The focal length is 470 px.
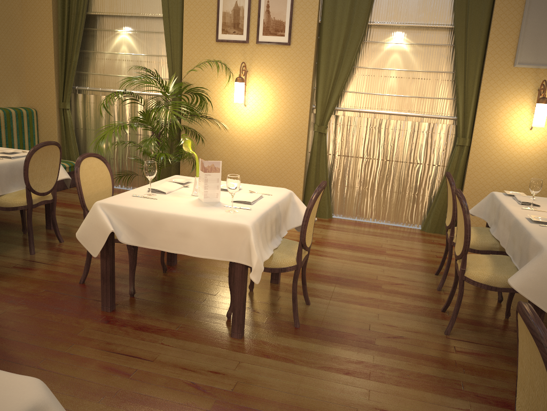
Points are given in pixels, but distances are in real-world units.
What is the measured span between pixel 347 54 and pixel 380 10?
59 cm

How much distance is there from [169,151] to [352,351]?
3744 millimetres

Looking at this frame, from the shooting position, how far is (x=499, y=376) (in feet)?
8.94

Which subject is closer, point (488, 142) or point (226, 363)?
point (226, 363)

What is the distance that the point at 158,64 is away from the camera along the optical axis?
6.23m

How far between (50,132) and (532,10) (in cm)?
609

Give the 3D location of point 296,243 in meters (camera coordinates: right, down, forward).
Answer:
(0.16, 0.26, 3.27)

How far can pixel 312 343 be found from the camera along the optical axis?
2939 millimetres

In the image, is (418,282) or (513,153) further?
(513,153)

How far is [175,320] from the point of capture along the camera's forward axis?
3.09 m

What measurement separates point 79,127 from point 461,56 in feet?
16.5

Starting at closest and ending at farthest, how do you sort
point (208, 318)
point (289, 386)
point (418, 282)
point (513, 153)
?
point (289, 386), point (208, 318), point (418, 282), point (513, 153)

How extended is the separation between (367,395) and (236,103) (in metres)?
4.14

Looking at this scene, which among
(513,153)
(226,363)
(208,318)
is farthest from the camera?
(513,153)

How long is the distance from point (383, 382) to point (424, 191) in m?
3.46

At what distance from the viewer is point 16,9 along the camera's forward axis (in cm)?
622

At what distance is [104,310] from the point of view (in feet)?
10.3

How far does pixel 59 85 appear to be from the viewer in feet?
21.1

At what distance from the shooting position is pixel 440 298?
3.74 meters

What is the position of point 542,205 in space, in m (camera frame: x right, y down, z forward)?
(2.16, 0.00, 3.81)

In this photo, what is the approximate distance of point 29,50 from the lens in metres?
6.42

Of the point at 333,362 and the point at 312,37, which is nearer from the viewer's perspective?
the point at 333,362

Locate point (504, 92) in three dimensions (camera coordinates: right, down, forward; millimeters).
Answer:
(2453, -1200, 5030)
